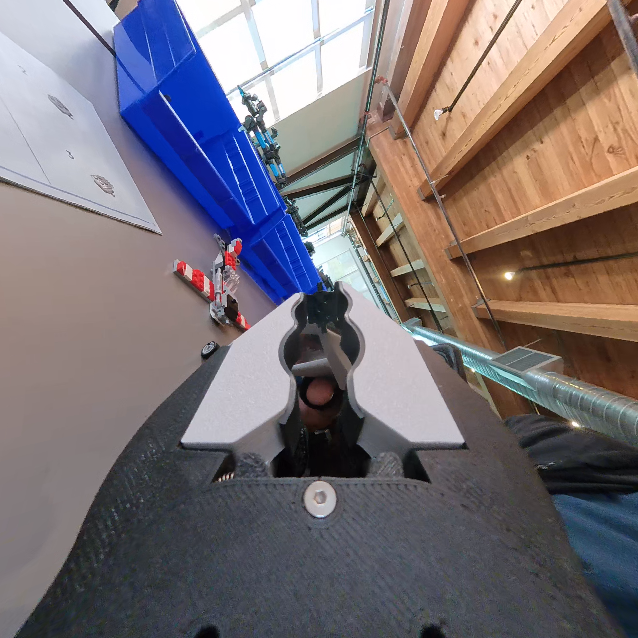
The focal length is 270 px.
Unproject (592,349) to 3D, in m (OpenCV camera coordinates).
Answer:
(3.342, 0.372, 3.273)

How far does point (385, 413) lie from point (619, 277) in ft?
12.681

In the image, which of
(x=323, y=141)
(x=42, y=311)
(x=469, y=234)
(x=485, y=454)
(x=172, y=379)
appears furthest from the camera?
(x=323, y=141)

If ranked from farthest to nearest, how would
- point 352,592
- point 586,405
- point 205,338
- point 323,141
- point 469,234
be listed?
point 323,141
point 469,234
point 586,405
point 205,338
point 352,592

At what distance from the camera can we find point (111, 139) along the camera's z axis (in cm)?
24.1

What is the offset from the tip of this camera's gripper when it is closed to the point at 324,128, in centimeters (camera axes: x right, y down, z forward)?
(8.9, -328.7, 449.6)

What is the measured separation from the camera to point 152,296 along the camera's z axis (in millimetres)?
192

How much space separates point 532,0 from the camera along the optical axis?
2214mm

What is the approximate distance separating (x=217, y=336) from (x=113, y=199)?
0.436ft

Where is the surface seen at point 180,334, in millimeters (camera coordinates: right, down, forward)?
(-105, 11, 203)

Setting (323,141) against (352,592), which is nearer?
(352,592)

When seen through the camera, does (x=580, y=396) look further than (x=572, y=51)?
Yes

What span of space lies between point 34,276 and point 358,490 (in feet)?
0.528

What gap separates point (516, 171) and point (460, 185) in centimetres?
111.8

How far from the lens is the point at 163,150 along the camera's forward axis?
1.043 ft

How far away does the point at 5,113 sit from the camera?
0.479 feet

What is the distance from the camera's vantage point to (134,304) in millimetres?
171

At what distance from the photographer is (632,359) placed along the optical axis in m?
2.850

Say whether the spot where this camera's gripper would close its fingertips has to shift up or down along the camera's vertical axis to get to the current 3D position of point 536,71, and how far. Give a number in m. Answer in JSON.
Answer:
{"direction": "up", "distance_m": 1.963}

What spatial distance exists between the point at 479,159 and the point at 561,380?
2.892m

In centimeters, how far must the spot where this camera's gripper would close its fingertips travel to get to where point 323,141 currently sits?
580.6

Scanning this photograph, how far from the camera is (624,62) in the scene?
74.15 inches

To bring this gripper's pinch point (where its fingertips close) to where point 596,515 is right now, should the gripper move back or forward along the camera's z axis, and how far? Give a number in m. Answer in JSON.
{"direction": "forward", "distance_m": 0.087}

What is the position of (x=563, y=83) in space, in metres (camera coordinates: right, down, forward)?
(2.083, -2.007, 2.282)

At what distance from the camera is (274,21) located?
269.8 cm

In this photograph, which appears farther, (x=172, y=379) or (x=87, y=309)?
(x=172, y=379)

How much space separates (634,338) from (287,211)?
4.115 meters
